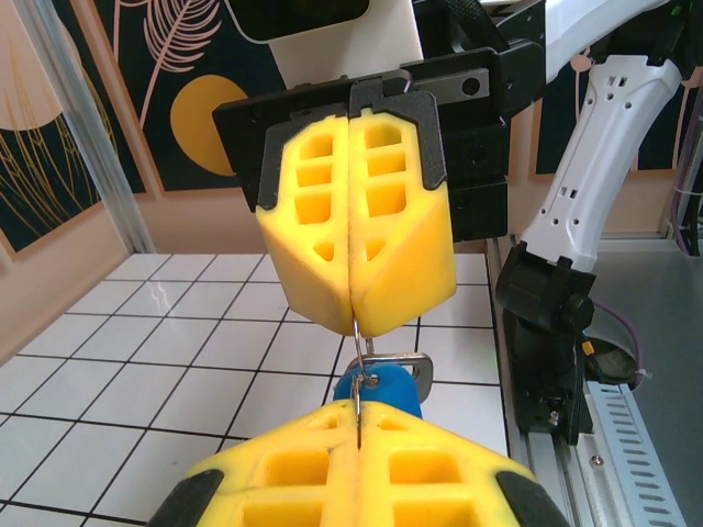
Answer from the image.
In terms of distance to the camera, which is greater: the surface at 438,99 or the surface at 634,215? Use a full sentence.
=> Out of the surface at 438,99 and the surface at 634,215, the one further from the camera is the surface at 634,215.
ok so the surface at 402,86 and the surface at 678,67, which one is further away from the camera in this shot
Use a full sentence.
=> Comparing the surface at 402,86 with the surface at 678,67, the object at greater depth is the surface at 678,67.
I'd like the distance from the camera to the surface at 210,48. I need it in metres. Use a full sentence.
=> Measured from the camera, the surface at 210,48 is 0.712 metres away.
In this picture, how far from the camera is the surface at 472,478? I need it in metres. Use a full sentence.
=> The depth of the surface at 472,478 is 0.062 metres.
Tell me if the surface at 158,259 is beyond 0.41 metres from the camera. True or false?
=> true
